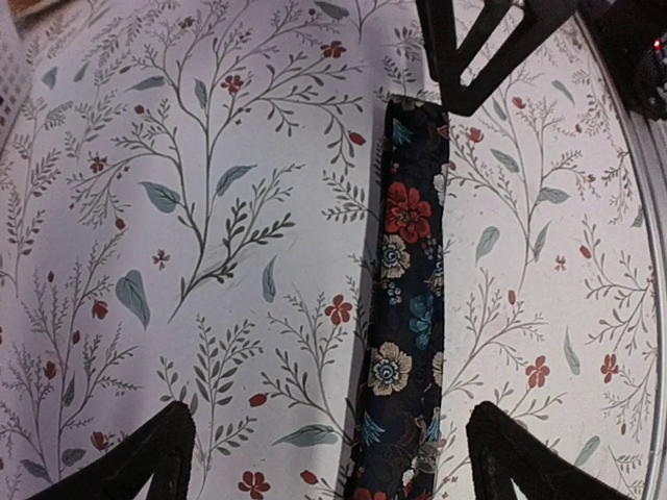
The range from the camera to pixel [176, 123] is 20.8 cm.
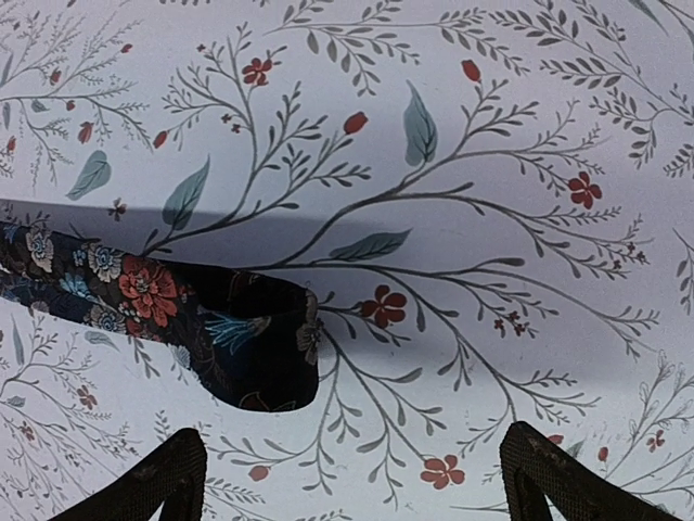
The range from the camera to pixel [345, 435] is 13.7 cm.
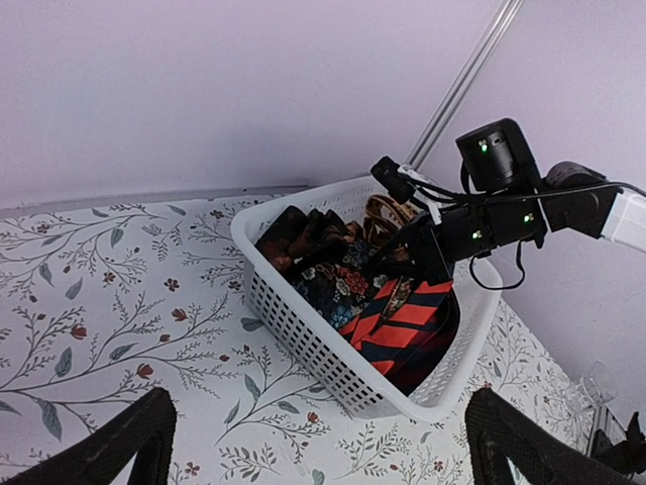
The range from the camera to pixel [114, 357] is 26.0 cm.
